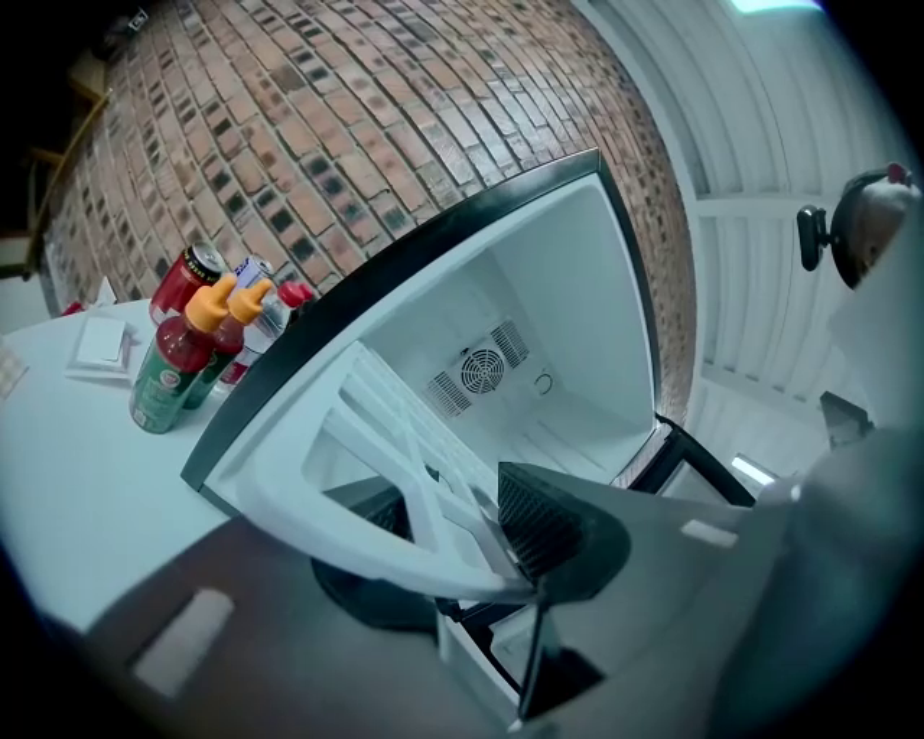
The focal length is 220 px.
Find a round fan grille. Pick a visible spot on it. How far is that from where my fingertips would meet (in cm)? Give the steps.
Where the fingertips would meet: at (479, 464), depth ≈ 11.0 cm
Round fan grille: at (482, 368), depth ≈ 37.3 cm
Ahead = object depth − fingertip depth = 37.3 − 11.0 = 26.3 cm
Right of the fingertips ≈ 2.4 cm
Down from the fingertips ≈ -4.6 cm
Total distance = √(ahead² + right² + down²) = √(26.3² + 2.4² + (-4.6)²) = 26.8 cm
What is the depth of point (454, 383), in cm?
37.2
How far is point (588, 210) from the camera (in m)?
0.157
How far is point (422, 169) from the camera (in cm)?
35.6
